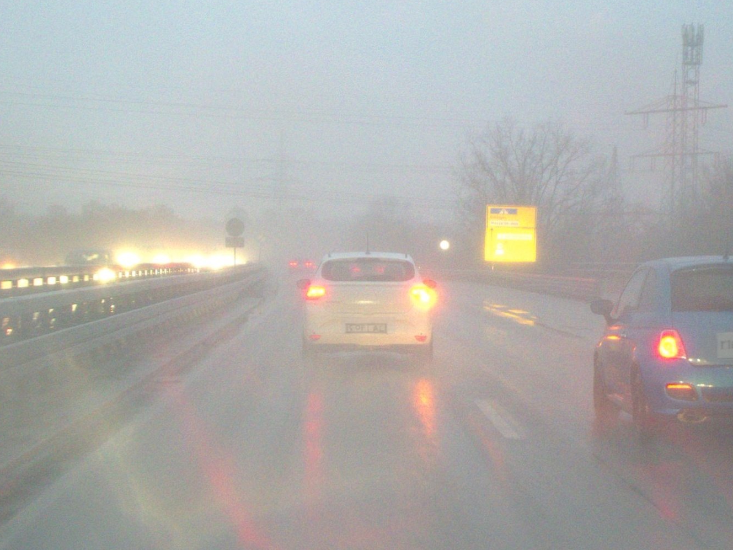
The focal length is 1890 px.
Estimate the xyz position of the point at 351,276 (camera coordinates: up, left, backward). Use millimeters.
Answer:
(-17, 193, -23504)

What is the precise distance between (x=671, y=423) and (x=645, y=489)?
0.52 metres

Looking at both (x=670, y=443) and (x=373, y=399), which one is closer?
(x=670, y=443)

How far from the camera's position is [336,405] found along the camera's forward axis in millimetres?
23476

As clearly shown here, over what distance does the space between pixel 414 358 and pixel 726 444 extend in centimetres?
1005

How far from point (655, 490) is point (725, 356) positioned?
3.59ft

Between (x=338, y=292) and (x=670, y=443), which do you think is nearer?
(x=670, y=443)

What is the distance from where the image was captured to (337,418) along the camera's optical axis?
23456 millimetres

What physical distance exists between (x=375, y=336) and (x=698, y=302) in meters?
9.86

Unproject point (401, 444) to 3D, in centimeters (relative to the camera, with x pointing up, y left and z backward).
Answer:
(-208, -43, -2337)

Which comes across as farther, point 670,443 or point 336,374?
point 336,374

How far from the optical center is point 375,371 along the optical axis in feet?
76.9

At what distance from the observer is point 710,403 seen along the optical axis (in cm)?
1356

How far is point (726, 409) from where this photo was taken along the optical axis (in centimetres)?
1359

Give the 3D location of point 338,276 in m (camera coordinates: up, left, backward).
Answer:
(-0.02, 0.35, -23.39)

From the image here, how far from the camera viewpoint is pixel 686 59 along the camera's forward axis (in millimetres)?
13651

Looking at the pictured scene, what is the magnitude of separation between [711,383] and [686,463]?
0.61 meters

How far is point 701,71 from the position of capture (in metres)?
13.7

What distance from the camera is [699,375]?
13.7 metres

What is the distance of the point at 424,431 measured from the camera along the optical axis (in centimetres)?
2334

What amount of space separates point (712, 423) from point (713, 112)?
2250 millimetres
